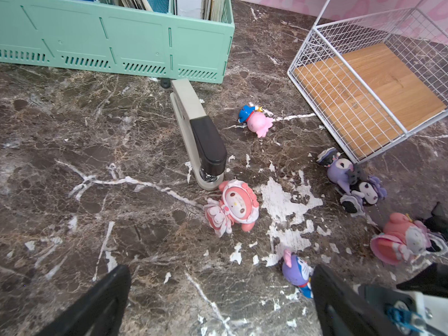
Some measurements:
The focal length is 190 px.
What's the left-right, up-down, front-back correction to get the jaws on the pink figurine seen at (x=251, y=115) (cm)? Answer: Move the gripper 4.6 centimetres right, 2.5 centimetres up and 21.9 centimetres forward.
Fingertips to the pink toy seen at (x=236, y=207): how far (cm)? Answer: The pink toy seen at (x=236, y=207) is 11.4 centimetres away.
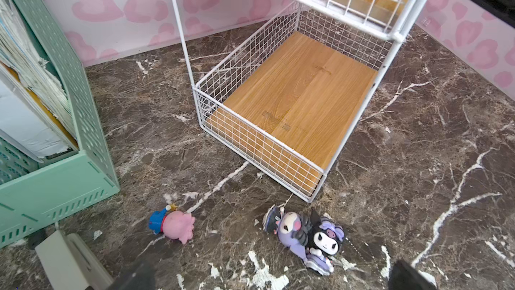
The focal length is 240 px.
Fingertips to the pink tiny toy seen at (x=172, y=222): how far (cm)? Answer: The pink tiny toy seen at (x=172, y=222) is 22.0 centimetres away.
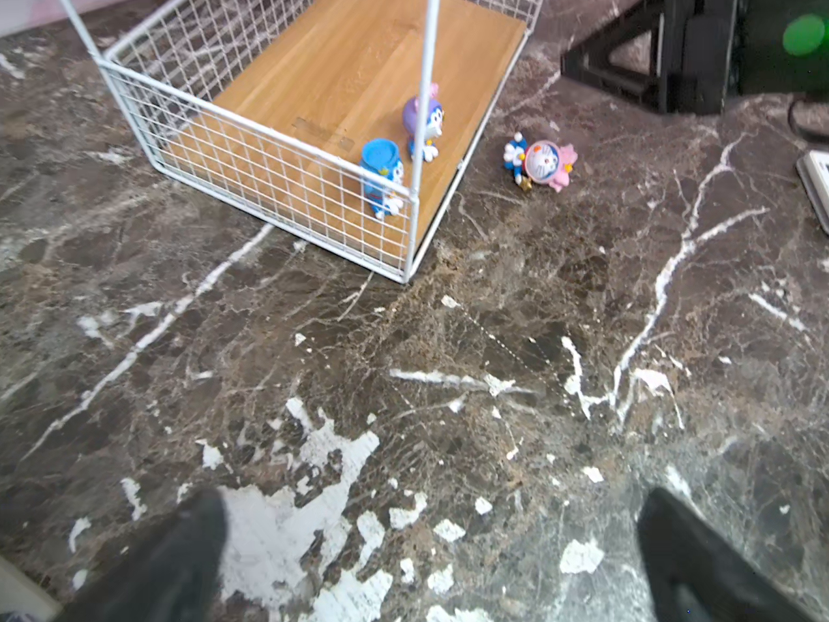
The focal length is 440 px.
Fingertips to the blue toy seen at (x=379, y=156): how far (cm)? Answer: The blue toy seen at (x=379, y=156) is 20.5 centimetres away.
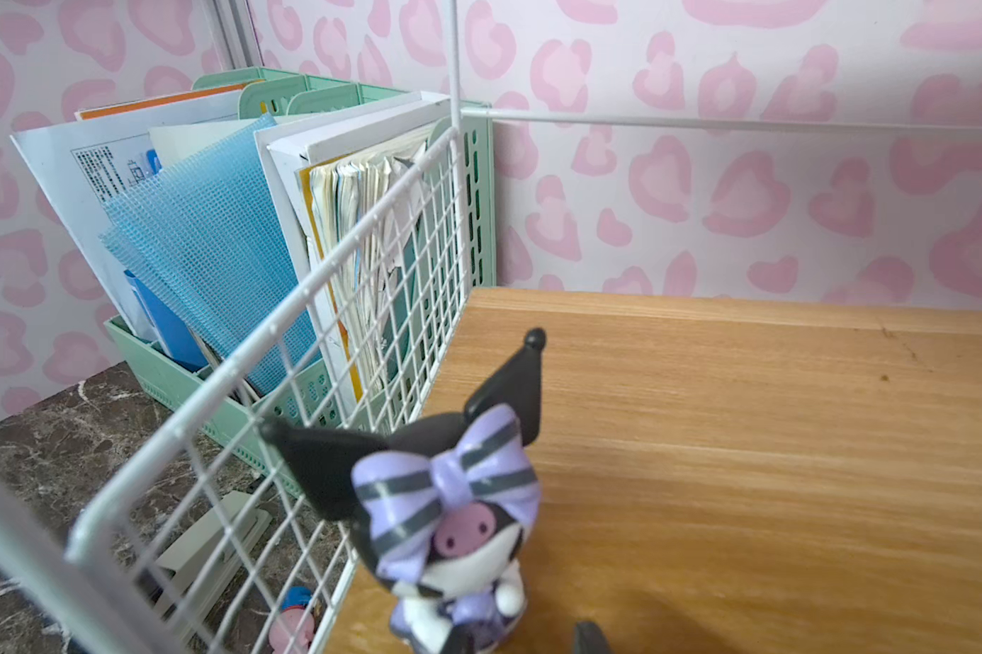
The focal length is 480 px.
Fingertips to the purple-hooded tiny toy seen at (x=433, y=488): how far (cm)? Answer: The purple-hooded tiny toy seen at (x=433, y=488) is 3.8 centimetres away.
